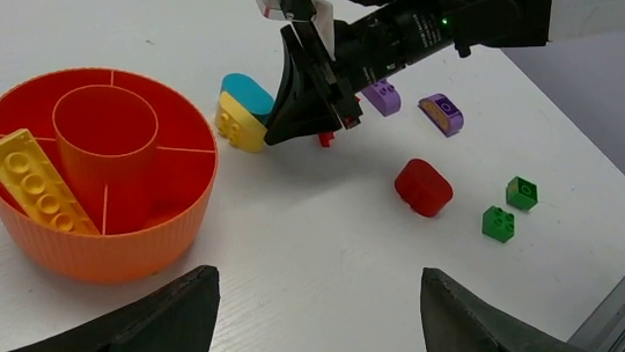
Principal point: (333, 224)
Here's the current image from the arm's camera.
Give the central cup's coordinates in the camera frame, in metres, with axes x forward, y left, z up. (0.316, 0.161, 0.072)
